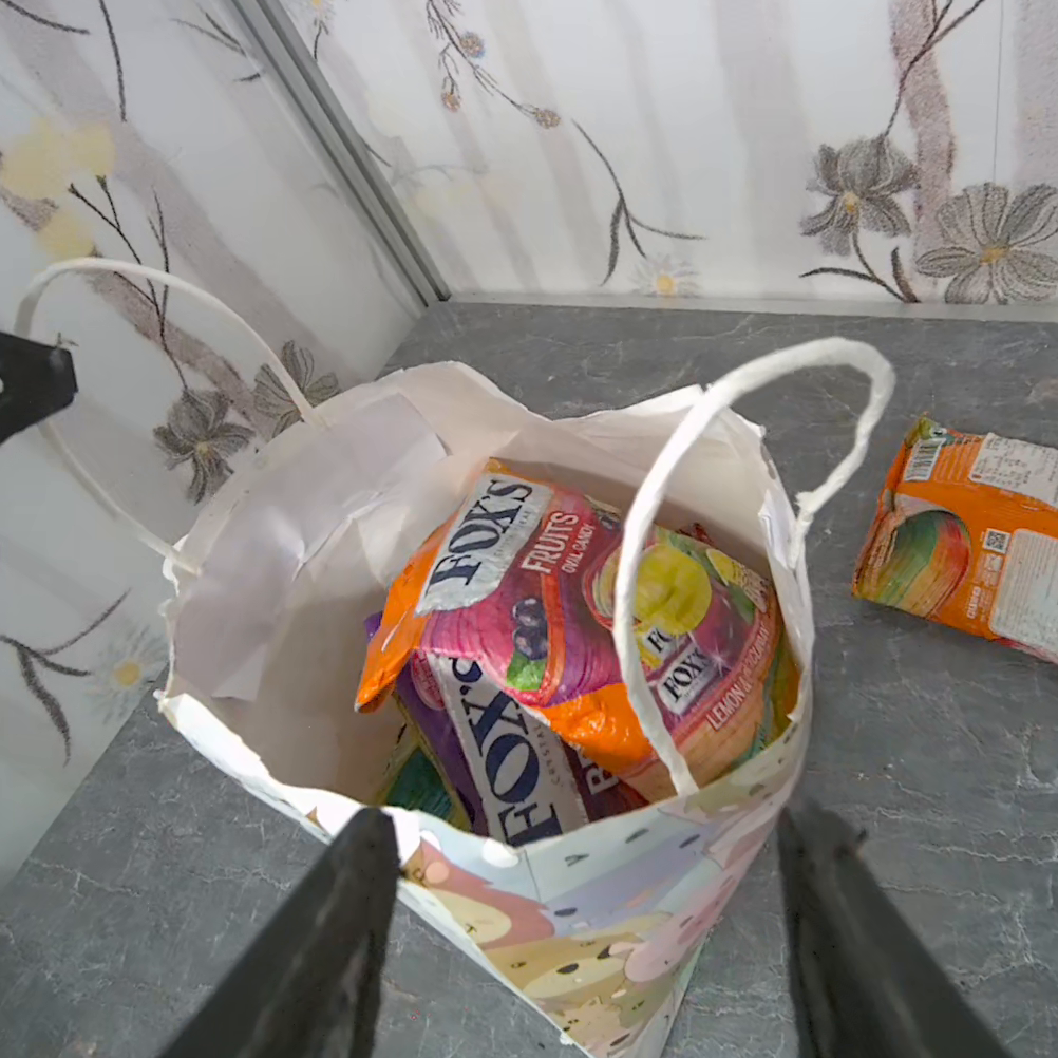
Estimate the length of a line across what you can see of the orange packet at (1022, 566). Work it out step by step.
Physical size ≈ 11.6 cm
Opposite edges: (1009, 645), (1042, 446)
Size in the image = √((1042 - 1009)² + (645 - 446)²) = 202 px
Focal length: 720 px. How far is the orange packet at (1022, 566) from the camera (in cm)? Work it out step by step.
Depth = focal length × physical size / size in the image = 720 × 11.6 / 202 = 41.3 cm
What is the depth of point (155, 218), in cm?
63.0
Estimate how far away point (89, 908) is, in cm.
51.2
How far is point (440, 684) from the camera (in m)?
0.261
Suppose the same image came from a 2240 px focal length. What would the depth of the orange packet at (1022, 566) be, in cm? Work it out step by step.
Depth = focal length × physical size / size in the image = 2240 × 11.6 / 202 = 128.6 cm
